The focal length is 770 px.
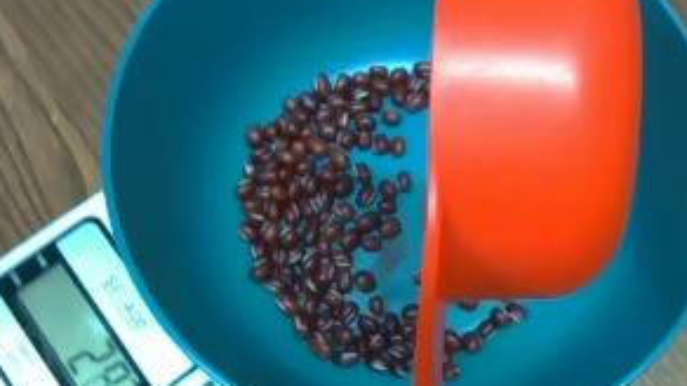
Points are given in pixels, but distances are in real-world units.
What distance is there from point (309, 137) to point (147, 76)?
0.063 metres

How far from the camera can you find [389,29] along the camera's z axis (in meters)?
0.276

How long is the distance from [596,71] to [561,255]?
0.026m

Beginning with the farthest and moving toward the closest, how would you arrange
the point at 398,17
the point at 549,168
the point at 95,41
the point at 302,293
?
the point at 95,41 > the point at 398,17 > the point at 302,293 > the point at 549,168

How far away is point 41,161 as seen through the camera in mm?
316

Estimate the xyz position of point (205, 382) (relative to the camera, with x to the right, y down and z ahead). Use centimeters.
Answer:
(-4.6, 6.4, 26.3)

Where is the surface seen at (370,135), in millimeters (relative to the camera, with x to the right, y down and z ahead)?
(10, -20, 272)

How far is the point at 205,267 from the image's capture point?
24.1cm

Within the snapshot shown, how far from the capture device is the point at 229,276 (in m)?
0.248

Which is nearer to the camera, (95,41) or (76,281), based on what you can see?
(76,281)

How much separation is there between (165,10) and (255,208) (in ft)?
0.227

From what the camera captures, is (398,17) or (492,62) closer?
(492,62)

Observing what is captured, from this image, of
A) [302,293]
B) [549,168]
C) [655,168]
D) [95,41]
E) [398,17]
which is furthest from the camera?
[95,41]

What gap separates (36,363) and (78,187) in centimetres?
7.2

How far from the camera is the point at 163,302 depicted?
0.198 meters

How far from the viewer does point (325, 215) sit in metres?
0.261

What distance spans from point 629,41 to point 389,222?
0.162m

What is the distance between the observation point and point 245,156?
0.269 m

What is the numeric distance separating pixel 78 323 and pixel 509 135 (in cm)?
21.3

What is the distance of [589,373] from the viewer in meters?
0.199

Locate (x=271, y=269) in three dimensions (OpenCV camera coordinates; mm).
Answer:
(-23, 25, 254)

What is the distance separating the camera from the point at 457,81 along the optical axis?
0.102m

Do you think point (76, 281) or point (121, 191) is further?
point (76, 281)
